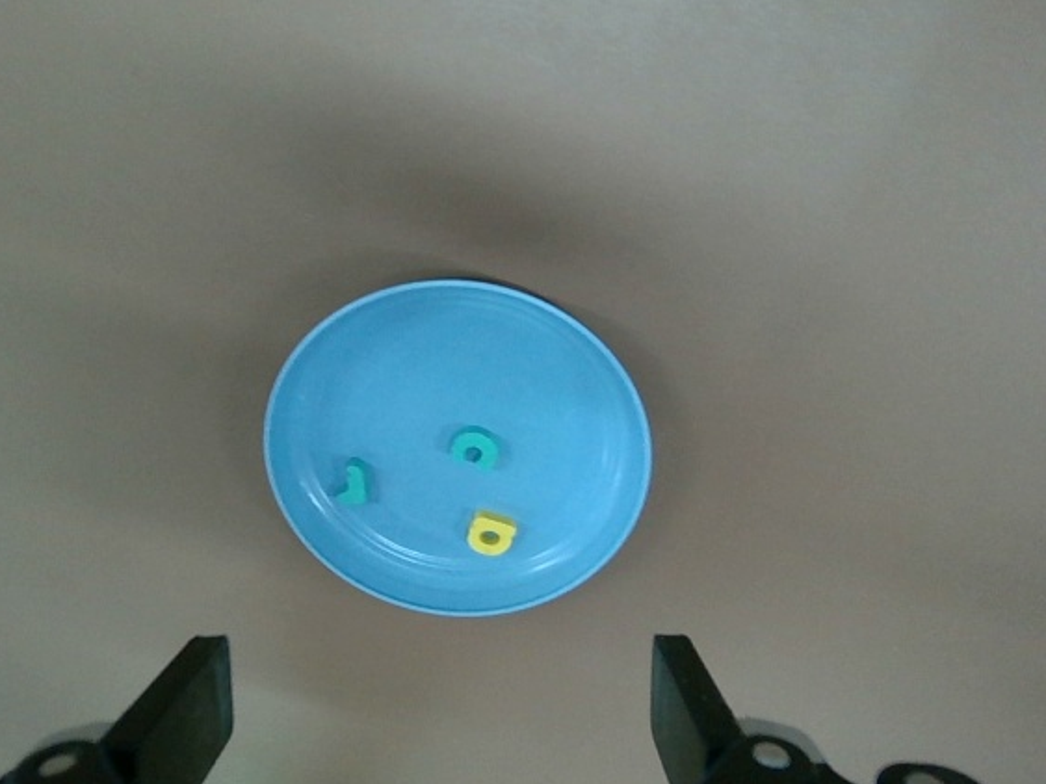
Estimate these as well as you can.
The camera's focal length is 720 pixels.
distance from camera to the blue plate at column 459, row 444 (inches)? Its depth is about 15.1 inches.
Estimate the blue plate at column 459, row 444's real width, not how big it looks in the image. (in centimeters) Probably around 19.7 centimeters.
